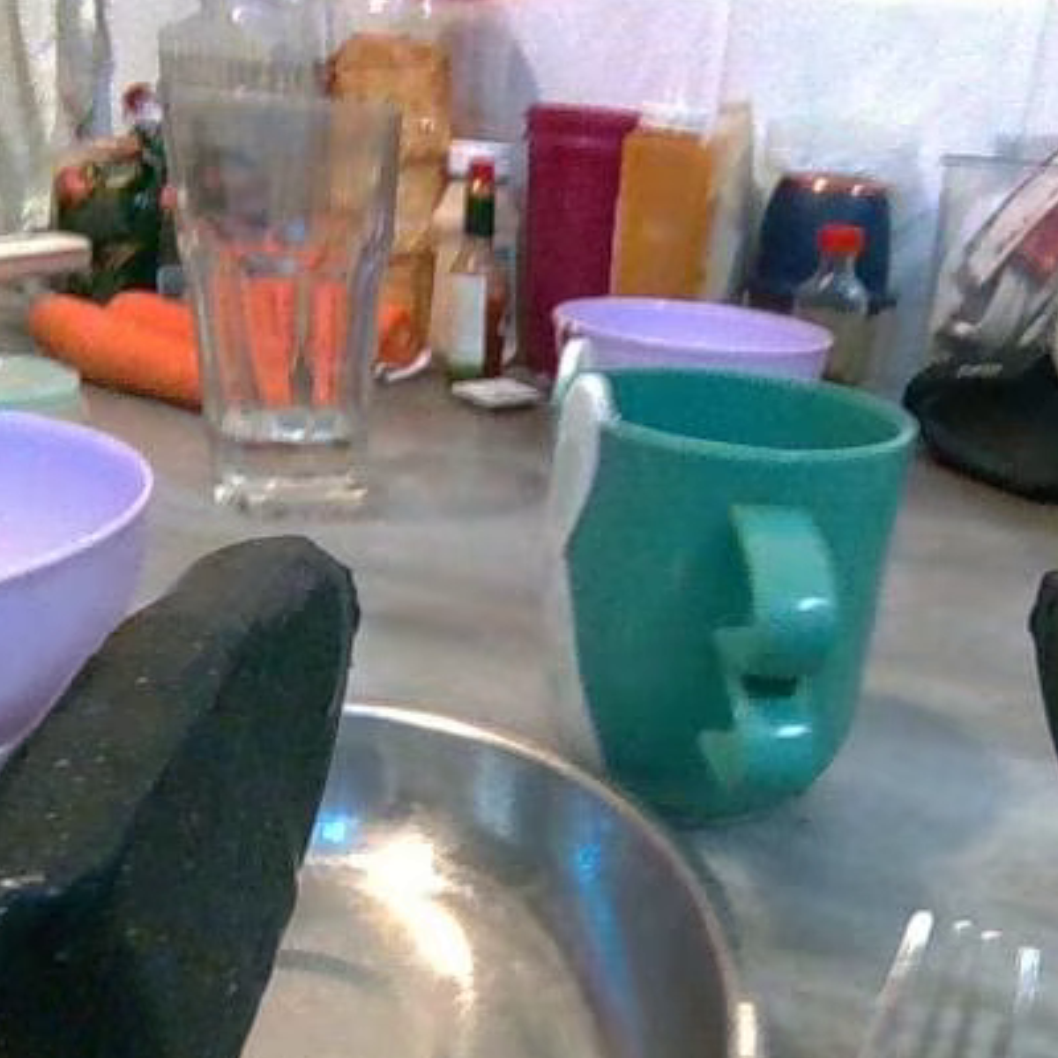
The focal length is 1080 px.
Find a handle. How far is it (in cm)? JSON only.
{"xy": [776, 654], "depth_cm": 18.8}
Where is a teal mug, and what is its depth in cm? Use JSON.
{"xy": [723, 503], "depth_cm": 20.8}
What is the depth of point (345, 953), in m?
0.190
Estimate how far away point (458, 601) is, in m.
0.355
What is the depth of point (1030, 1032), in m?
0.192
